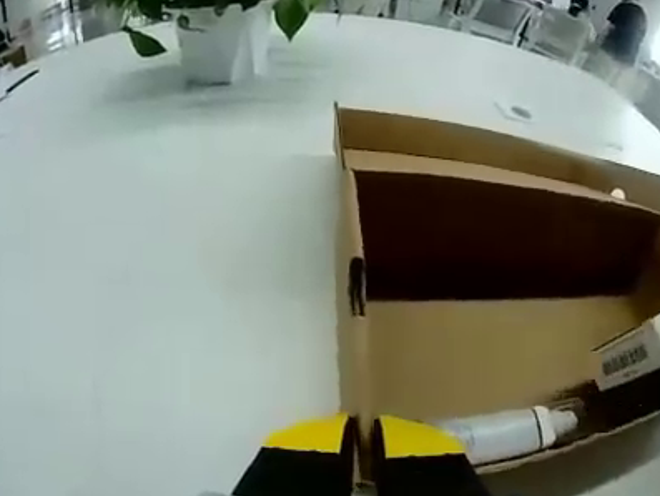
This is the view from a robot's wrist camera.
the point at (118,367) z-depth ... 0.194m
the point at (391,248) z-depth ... 0.213m
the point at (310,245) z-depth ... 0.271m
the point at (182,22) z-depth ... 0.352m
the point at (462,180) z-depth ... 0.179m
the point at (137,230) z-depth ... 0.272m
